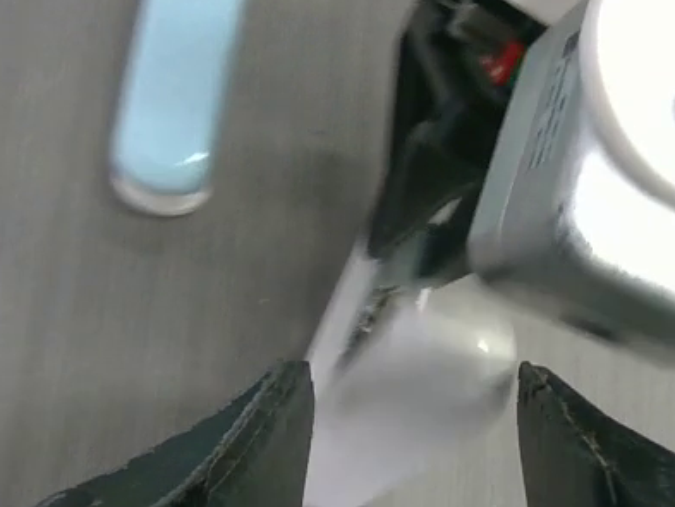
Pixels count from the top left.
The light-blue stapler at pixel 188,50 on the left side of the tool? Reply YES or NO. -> YES.
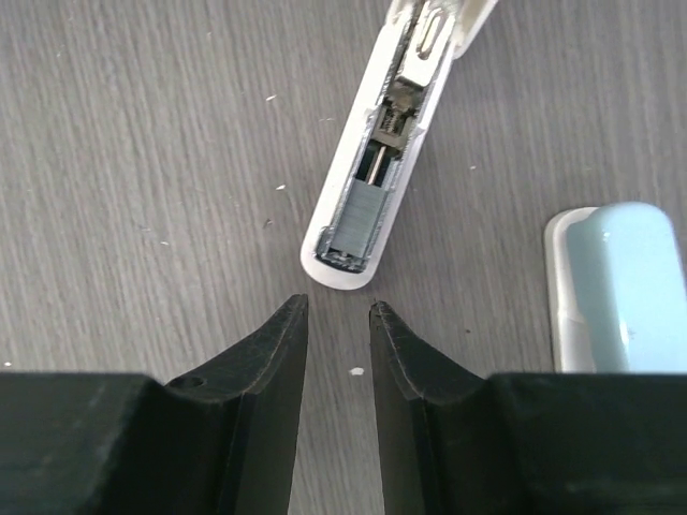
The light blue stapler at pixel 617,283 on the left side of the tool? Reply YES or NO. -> NO.
